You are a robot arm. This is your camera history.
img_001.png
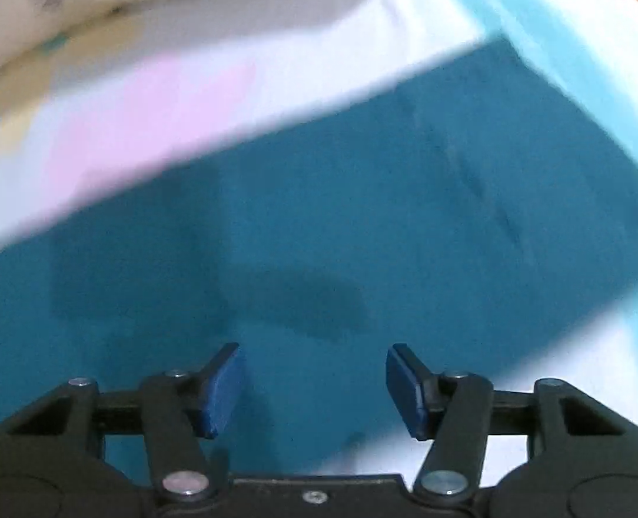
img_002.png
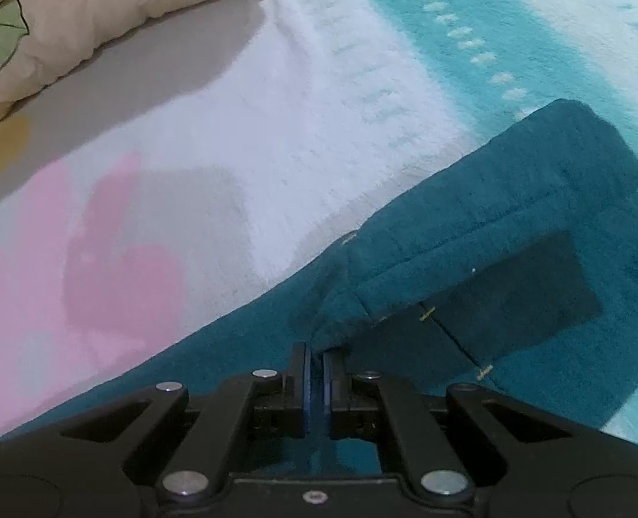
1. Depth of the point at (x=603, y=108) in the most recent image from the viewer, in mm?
Somewhere near 214 millimeters.
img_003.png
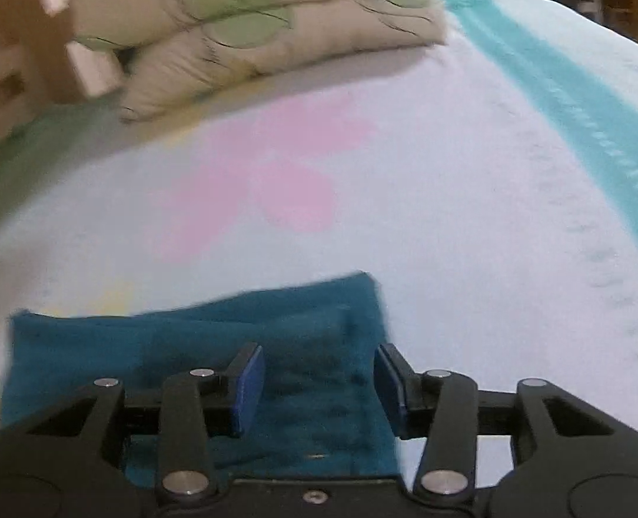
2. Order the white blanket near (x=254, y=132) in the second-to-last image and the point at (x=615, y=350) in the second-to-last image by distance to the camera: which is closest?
Should be the point at (x=615, y=350) in the second-to-last image.
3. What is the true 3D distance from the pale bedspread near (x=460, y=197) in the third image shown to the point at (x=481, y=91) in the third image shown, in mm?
It comes to 200 millimeters.
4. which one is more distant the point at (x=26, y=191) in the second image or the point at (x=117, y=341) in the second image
Farther: the point at (x=26, y=191) in the second image
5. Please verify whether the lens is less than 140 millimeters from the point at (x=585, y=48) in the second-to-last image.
nope
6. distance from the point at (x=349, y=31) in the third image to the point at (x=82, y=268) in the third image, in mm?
It comes to 472 millimeters.
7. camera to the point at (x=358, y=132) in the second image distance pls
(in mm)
246 millimeters, roughly.
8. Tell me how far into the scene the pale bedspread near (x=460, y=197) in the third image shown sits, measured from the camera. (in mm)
335 millimeters from the camera.
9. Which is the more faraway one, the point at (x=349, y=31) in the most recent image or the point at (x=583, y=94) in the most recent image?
the point at (x=349, y=31) in the most recent image
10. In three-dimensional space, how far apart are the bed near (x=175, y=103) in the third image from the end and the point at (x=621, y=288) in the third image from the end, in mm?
They're about 343 millimeters apart.
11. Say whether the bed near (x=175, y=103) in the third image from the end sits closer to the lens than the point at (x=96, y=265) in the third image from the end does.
nope
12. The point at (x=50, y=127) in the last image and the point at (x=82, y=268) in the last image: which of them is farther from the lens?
The point at (x=50, y=127) in the last image is more distant.
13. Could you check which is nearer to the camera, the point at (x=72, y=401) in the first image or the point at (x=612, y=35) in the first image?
The point at (x=72, y=401) in the first image.
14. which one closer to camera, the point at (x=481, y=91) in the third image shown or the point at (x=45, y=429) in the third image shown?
I'd say the point at (x=45, y=429) in the third image shown.
